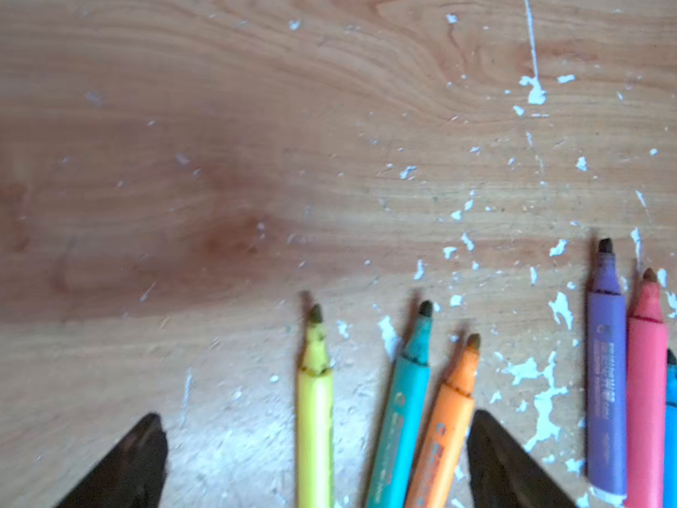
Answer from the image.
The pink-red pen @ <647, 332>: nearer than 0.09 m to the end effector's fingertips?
no

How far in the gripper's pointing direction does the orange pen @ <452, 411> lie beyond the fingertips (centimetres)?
Still 5 cm.

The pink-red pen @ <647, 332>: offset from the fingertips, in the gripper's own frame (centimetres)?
The gripper should go 18 cm to the right, 5 cm down and 9 cm forward.

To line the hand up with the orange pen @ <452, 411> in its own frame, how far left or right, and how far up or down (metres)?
To center the orange pen @ <452, 411> on the tool axis, the gripper moves 0.07 m to the right and 0.06 m down.

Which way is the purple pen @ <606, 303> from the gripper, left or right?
I'd say right.

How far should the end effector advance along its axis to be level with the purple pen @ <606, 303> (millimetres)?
About 90 mm.

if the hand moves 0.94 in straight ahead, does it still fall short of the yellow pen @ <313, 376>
yes

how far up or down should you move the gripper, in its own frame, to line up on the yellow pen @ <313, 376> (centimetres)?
For the arm to point straight at the yellow pen @ <313, 376>, its up/down shift in the gripper's own frame is 4 cm down.

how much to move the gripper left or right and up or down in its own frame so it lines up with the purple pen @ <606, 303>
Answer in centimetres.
The in-plane displacement from the gripper axis to the purple pen @ <606, 303> amounts to 15 cm to the right and 4 cm down.

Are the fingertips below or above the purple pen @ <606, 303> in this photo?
The fingertips appear below the purple pen @ <606, 303> in the photo.

